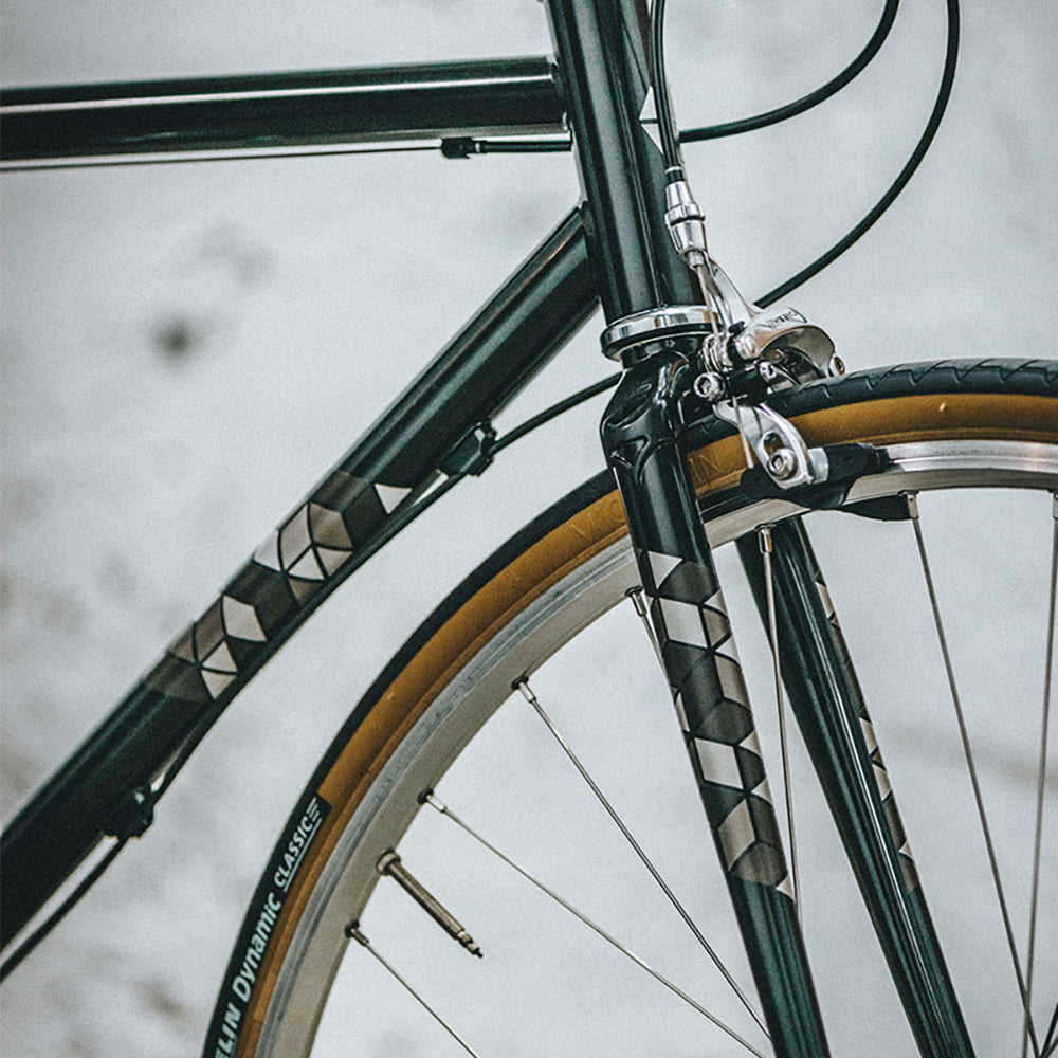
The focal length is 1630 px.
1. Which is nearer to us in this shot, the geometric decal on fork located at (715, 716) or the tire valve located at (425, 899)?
The geometric decal on fork is closer to the camera.
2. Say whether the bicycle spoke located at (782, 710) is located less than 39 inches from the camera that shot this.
Yes.
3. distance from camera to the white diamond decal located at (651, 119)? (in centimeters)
Close to 65.5 centimeters.
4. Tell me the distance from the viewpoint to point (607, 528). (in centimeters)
66.5 centimeters, roughly.
